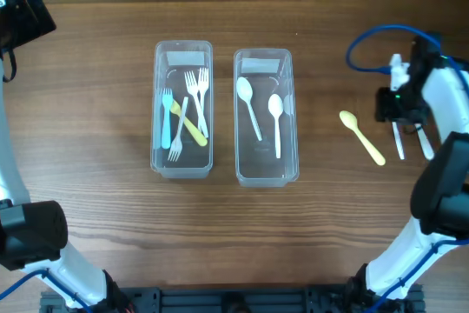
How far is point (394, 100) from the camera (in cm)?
78.6
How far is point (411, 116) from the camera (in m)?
0.809
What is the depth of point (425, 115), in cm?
80.7
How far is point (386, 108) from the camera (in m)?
0.815
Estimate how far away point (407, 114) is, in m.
0.790
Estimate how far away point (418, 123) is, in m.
0.826
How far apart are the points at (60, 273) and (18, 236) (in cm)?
14.5
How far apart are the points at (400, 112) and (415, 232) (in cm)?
32.5
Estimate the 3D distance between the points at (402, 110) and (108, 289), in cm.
64.8
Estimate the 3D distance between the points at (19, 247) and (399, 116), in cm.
71.9
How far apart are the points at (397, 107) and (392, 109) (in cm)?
2.4
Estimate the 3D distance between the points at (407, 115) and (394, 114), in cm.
2.5
